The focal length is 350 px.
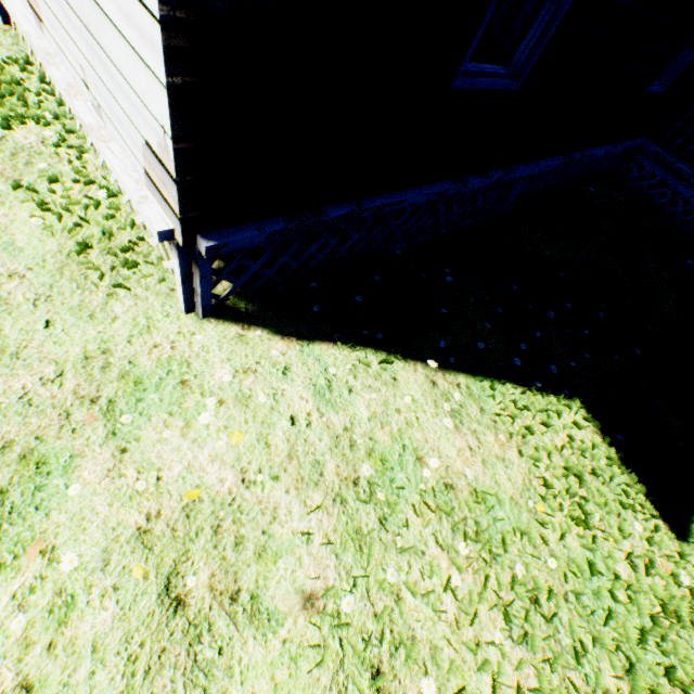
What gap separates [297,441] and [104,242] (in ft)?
8.34

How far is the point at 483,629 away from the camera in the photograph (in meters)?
2.28

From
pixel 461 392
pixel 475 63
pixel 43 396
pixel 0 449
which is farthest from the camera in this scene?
pixel 475 63

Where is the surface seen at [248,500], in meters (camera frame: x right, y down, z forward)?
(-0.64, 1.01, 2.28)

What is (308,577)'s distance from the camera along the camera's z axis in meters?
2.12

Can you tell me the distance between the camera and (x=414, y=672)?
6.73 feet

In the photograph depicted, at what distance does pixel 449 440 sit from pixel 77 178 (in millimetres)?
4358

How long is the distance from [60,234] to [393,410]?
3.30 meters

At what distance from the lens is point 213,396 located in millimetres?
2627

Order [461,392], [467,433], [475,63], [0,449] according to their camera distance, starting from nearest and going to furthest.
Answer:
[0,449]
[467,433]
[461,392]
[475,63]

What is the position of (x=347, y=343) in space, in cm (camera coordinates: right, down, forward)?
(1, -4, 322)

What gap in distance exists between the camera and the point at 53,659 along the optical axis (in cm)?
166

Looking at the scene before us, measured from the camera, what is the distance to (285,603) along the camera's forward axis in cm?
192

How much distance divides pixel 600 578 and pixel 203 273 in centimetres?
387

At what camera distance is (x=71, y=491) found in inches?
79.4

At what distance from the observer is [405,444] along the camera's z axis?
281 cm

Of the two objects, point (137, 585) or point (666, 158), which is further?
point (666, 158)

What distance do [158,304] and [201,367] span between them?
729 millimetres

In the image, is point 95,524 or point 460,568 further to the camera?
point 460,568

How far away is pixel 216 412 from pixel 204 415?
98 millimetres

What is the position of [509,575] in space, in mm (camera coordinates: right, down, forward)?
(1176, 1656, 2518)

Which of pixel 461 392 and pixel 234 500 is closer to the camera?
pixel 234 500

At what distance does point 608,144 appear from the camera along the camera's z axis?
6.41 meters
